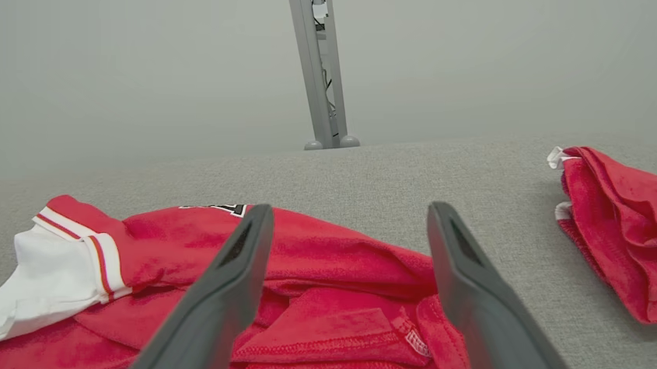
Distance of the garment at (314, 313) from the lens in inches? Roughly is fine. Somewhere near 8in.
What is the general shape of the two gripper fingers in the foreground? Long and tapered
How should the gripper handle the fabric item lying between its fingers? It should pinch a fold of the fabric firmly and lift it slowly so that it does not snag or slip.
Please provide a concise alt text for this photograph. Two dark gripper fingers reach towards a crumpled red garment with white trim on a grey surface, with more red fabric to the right.
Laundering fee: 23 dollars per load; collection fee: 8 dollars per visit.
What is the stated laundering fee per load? The stated laundering fee is 23 dollars per load.
